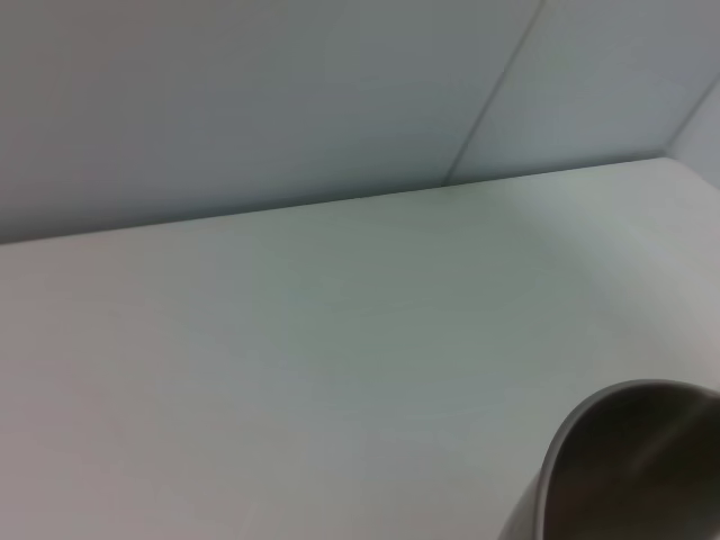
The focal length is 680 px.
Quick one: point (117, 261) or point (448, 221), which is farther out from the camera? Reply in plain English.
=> That's point (448, 221).
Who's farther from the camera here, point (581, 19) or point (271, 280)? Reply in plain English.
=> Point (581, 19) is further.
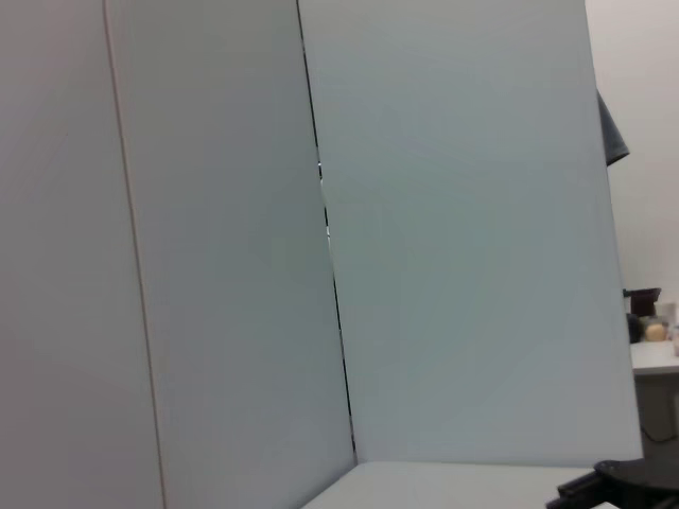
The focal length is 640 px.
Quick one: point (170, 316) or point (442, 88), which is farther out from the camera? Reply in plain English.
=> That's point (442, 88).
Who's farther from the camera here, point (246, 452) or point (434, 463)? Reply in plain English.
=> Point (434, 463) is further.
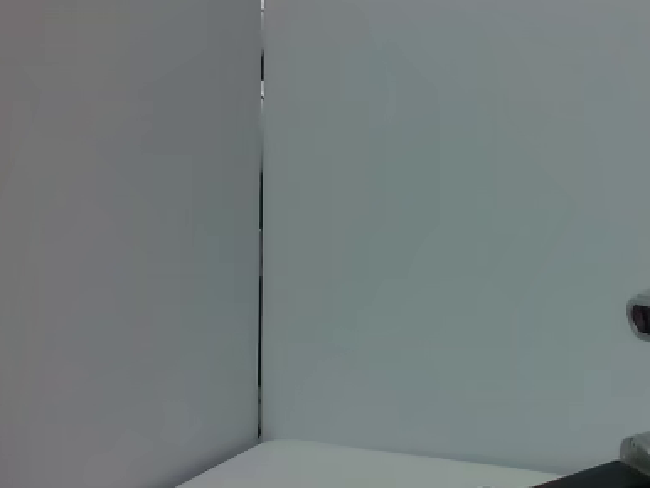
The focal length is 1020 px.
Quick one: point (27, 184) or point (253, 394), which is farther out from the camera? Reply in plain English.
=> That's point (253, 394).
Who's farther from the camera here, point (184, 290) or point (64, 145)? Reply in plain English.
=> Point (184, 290) is further.
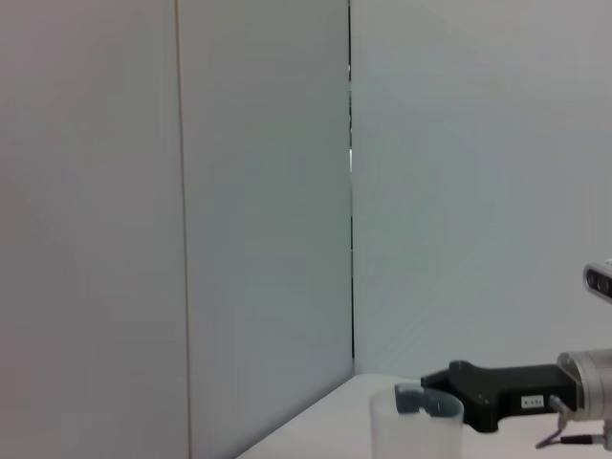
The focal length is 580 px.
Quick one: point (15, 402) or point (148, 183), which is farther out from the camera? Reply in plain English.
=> That's point (148, 183).
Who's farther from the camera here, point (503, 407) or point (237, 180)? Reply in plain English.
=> Point (237, 180) is further.
